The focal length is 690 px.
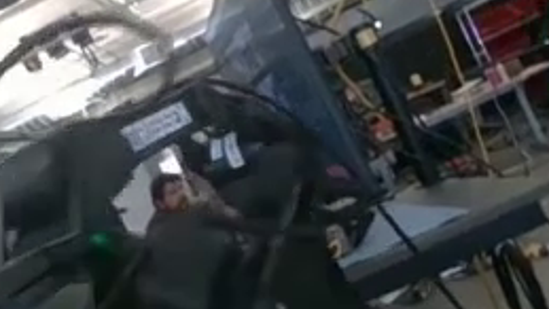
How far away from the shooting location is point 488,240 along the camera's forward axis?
1.164 metres

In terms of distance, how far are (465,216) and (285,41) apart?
42.7cm

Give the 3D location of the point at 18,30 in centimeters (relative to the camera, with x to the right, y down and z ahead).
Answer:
(-165.1, -80.4, 426.7)

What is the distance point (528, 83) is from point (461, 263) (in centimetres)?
426.5

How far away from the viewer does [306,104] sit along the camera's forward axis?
1098 millimetres

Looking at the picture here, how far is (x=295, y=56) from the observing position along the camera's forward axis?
1052 millimetres

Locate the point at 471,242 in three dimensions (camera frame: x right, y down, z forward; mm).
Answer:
(306, 141, 1152)

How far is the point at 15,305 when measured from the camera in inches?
13.49

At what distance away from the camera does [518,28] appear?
5063mm

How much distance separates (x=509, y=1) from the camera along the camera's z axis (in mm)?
5037

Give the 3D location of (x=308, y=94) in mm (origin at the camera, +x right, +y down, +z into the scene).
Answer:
(46, -91, 1076)

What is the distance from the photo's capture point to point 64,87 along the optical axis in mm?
4397

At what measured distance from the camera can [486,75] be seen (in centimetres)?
503.4

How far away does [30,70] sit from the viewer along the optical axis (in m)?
4.337

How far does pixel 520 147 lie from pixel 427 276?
4.231m
